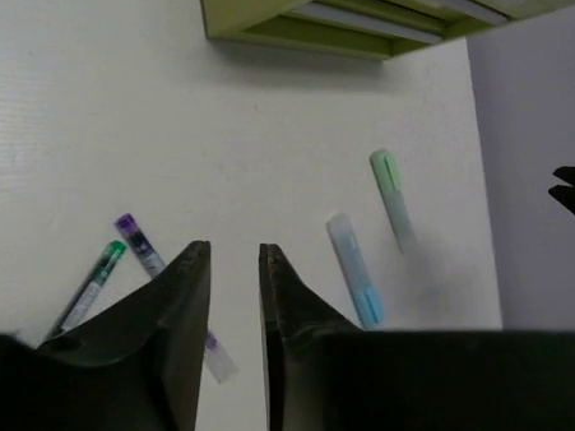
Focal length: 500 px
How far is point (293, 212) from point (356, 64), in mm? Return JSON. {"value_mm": 196}
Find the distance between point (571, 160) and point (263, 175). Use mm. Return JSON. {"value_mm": 582}
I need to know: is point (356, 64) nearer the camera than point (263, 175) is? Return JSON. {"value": false}
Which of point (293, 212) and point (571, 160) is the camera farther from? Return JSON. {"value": "point (571, 160)"}
